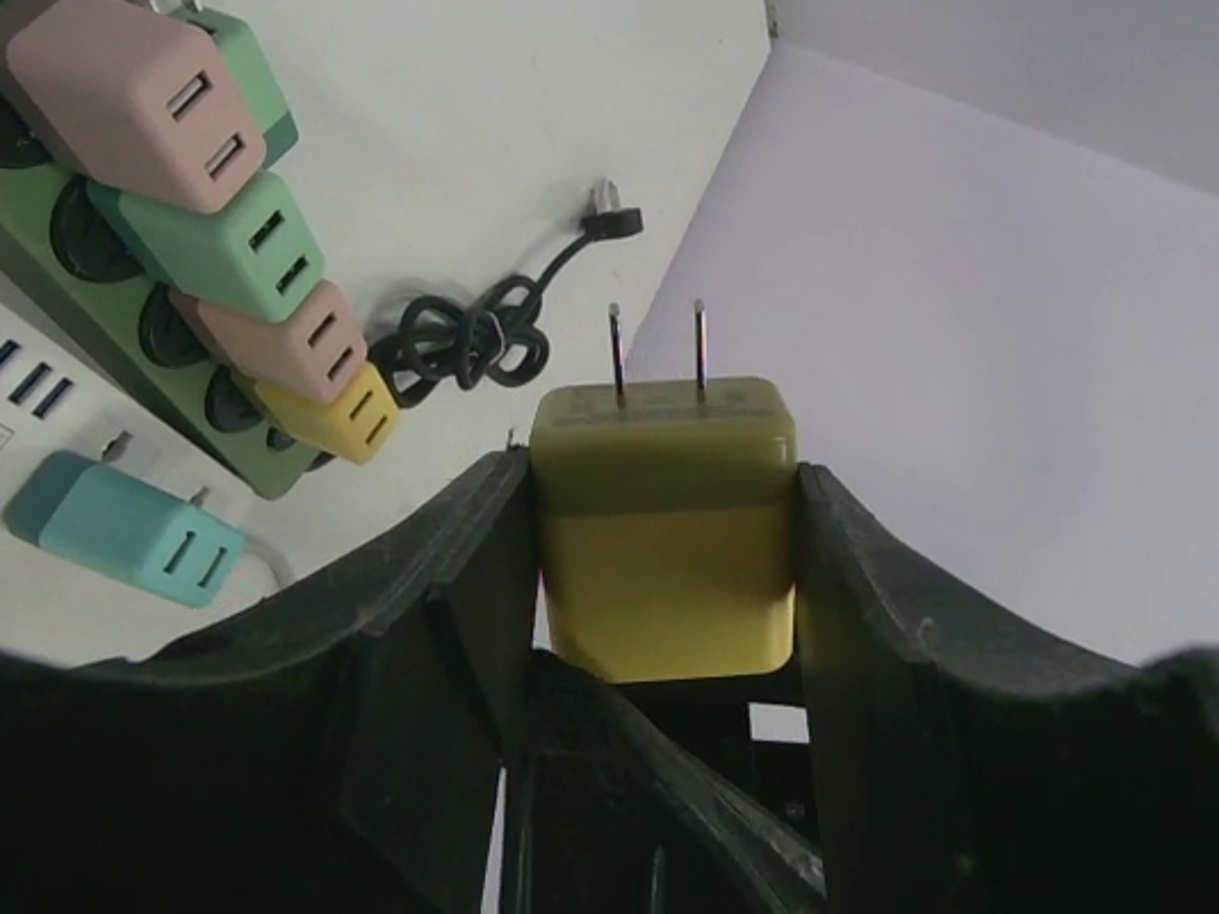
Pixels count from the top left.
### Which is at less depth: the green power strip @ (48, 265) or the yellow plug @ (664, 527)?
the yellow plug

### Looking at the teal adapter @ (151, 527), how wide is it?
about 2.6 cm

